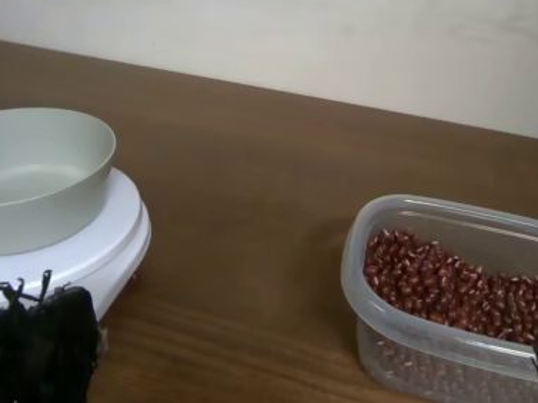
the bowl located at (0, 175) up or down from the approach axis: Down.
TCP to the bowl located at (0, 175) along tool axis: 21.8cm.
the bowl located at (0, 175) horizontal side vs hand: Left.
